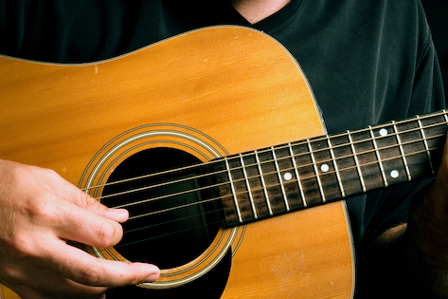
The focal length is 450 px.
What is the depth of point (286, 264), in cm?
36.9
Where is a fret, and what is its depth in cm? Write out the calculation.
Position in the image: (306, 173)
Edges: (298, 141), (313, 204)
Apparent size = sqrt((313 - 298)^2 + (204 - 141)^2) = 65 px
Actual size ≈ 5.3 cm
Distance from the camera = focal length * actual size / apparent size = 450 * 5.3 / 65 = 36.7 cm
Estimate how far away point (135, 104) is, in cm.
38.7
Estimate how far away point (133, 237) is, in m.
0.39
